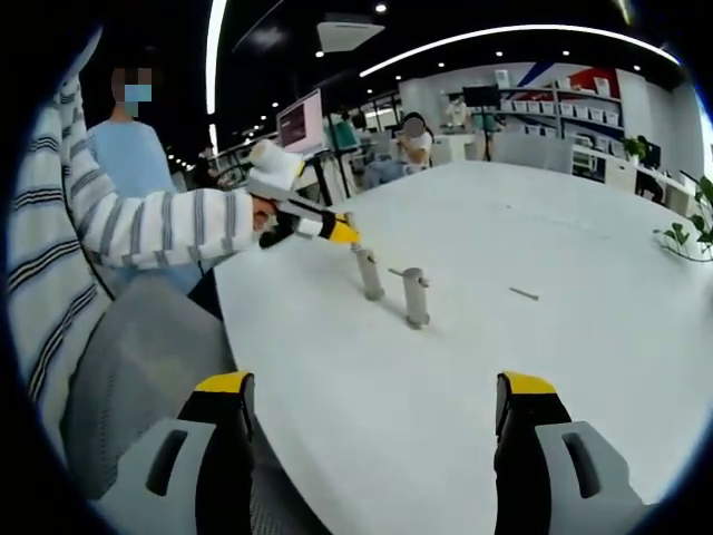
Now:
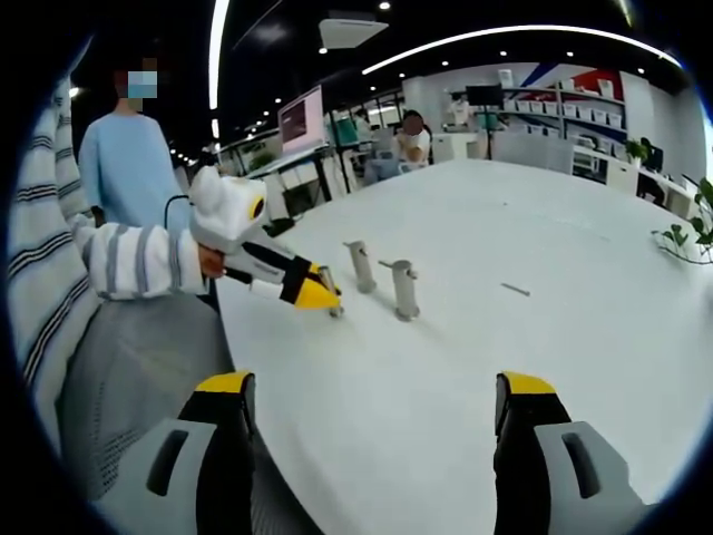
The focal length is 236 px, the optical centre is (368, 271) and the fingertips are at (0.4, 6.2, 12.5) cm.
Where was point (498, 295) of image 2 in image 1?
[505, 300]
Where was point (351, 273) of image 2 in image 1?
[358, 280]
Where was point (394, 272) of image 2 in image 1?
[405, 280]
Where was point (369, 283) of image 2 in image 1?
[377, 290]
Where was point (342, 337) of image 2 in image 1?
[349, 342]
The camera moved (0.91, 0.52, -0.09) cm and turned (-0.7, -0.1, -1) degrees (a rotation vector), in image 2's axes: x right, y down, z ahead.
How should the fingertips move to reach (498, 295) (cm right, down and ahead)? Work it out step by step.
Same point in image 1: (505, 300)
Lens distortion: too large to triangulate
Depth by eye ≈ 24.6 cm
Right of the camera ≈ 15.3 cm
Down from the camera ≈ 2.8 cm
Offset = (right, down, depth) - fingertips = (15.3, 2.8, 24.6) - (0.4, 6.2, 12.5) = (14.9, -3.4, 12.1) cm
Between the fingers? no
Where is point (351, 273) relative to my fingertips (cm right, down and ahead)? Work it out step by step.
Same point in image 1: (358, 280)
Lens distortion: small
With the camera's turn undone = (358, 280) rotated by (0.7, 0.1, 1) degrees = (358, 277)
Shift in x = 358 - 351 = 7 px, too small to triangulate
Depth by eye ≈ 34.9 cm
Right of the camera = (x - centre x) * depth / focal length = (351 - 368) * 34.9 / 236 = -2.5 cm
Down from the camera = (y - centre y) * depth / focal length = (273 - 271) * 34.9 / 236 = 0.3 cm
Offset = (right, down, depth) - fingertips = (-2.5, 0.3, 34.9) - (0.4, 6.2, 12.5) = (-2.9, -5.9, 22.4) cm
Between the fingers? no
